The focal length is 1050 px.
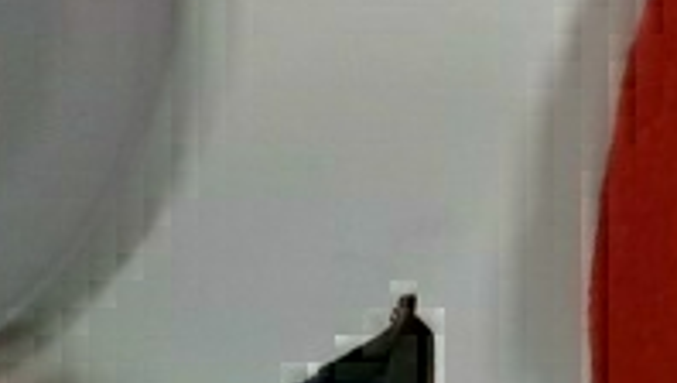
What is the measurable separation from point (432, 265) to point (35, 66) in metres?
0.108

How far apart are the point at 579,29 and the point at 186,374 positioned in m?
0.127

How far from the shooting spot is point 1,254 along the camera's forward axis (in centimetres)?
27.2

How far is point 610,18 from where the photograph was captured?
0.248 metres

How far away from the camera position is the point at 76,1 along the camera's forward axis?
266 mm

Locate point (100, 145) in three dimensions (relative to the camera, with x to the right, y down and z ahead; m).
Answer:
(-0.058, -0.011, 0.269)

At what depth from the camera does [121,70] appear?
0.266 meters

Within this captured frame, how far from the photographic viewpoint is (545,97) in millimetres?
250

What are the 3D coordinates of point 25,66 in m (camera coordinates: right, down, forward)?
(-0.075, -0.031, 0.268)

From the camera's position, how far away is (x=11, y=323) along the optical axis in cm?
27.7

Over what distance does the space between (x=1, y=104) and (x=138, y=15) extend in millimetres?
39

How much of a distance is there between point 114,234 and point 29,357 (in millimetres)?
37

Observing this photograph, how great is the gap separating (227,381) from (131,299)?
0.103ft

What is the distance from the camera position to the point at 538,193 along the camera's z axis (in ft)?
0.818

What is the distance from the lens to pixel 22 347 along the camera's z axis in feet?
0.907

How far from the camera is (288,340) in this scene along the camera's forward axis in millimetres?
259

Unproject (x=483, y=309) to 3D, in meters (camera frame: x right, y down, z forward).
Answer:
(0.034, 0.028, 0.250)
